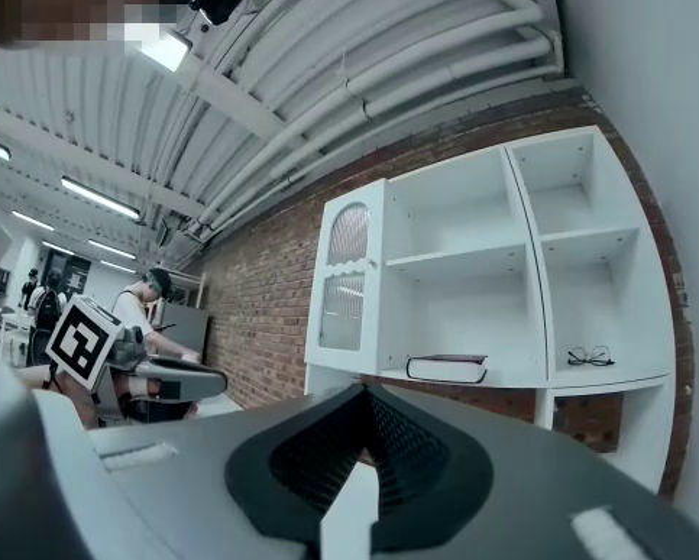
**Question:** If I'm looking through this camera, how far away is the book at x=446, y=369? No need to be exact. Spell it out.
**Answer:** Forty centimetres.

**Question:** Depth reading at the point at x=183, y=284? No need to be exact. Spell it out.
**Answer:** Two hundred seventy-seven centimetres.

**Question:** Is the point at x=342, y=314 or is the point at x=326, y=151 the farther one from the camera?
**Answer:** The point at x=326, y=151.

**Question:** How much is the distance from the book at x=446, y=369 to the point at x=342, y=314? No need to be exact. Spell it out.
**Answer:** Thirty-seven centimetres.

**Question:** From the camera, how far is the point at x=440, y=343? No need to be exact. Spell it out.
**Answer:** Sixty-nine centimetres.

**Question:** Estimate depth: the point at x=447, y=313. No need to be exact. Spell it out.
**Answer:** Seventy centimetres.

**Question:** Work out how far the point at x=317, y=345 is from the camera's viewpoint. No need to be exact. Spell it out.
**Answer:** Seventy-one centimetres.

